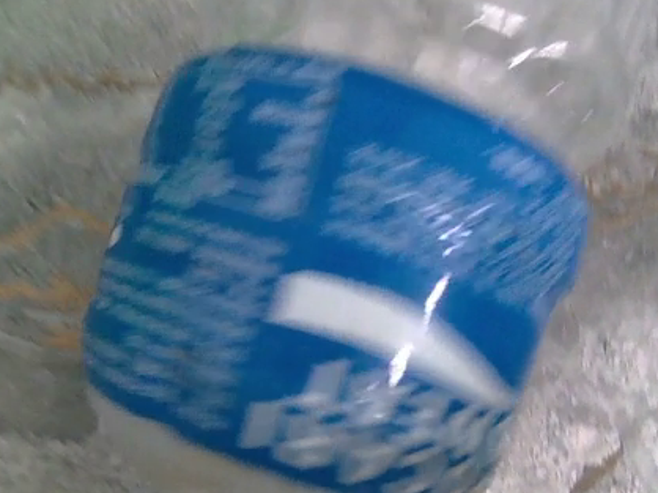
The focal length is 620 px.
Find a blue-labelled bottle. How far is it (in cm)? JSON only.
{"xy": [343, 255], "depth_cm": 6.7}
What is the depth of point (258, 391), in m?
0.066
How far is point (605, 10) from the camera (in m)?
0.174
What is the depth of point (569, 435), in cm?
14.9
